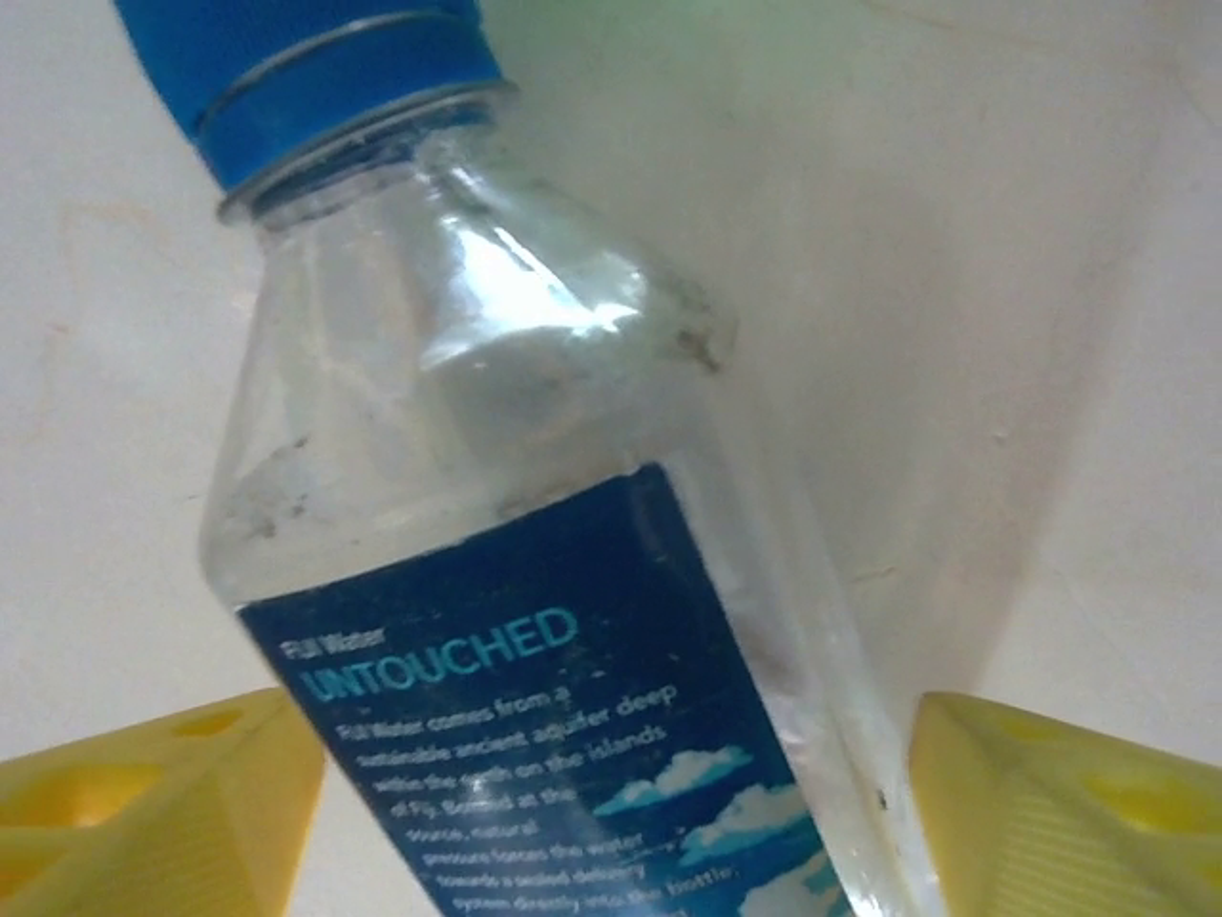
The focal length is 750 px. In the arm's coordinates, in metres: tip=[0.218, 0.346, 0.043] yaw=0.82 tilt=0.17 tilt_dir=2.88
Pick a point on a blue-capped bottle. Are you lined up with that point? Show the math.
Blue-capped bottle: at (556, 631)
Where the gripper would land: (618, 726)
Error right in the picture ≈ -0.004 m
Error up in the picture ≈ 0.026 m
Picture right, in the arm's axes = (cos(yaw), sin(yaw)) = (cos(0.82), sin(0.82)) = (0.682, 0.731)
Picture up, in the arm's axes = (-sin(yaw), cos(yaw)) = (-0.731, 0.682)
Move = error right * picture right + error up * picture up = -0.004 * (0.682, 0.731) + 0.026 * (-0.731, 0.682) = (-0.022, 0.015) m
Goal = tip + move = (0.218, 0.346) + (-0.022, 0.015) = (0.196, 0.361) m
Distance to move = sqrt((-0.022)^2 + 0.015^2) = 0.027 m
Lined up (within 0.02 m)? 0.027 >= 0.02, so no
